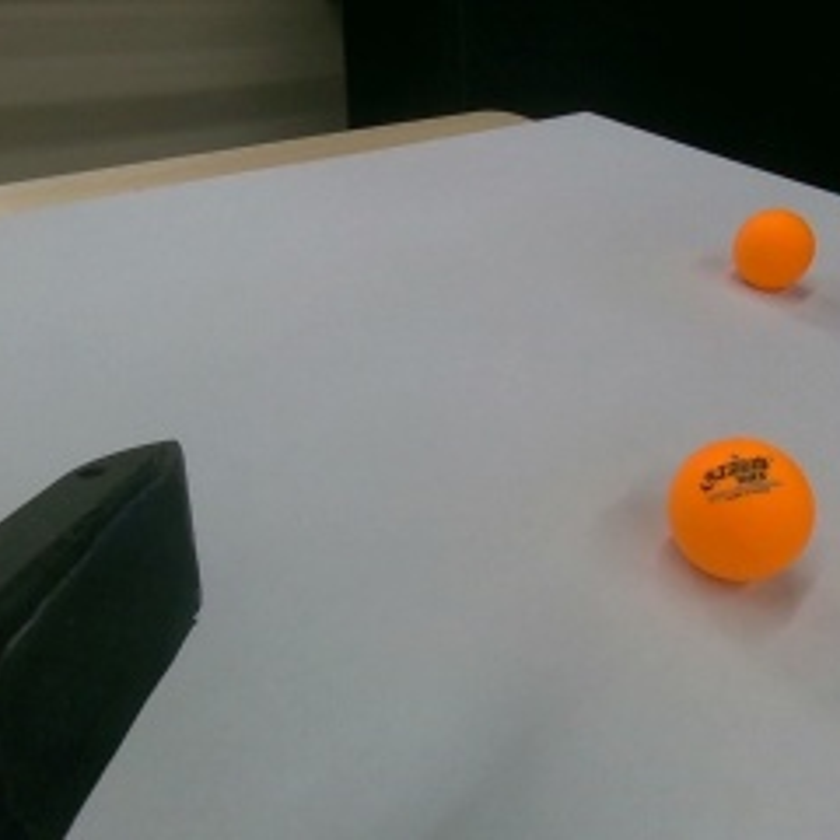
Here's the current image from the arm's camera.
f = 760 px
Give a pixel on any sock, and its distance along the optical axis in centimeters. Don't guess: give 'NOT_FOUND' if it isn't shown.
NOT_FOUND

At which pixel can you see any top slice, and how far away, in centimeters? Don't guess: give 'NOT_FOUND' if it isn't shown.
NOT_FOUND

How wide is the plain ball near [775, 250] where the fingers would close on it? Don't guess: give 'NOT_FOUND' if it isn't shown.
4.0 cm

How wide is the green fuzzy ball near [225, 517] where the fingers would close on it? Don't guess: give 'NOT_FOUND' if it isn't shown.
NOT_FOUND

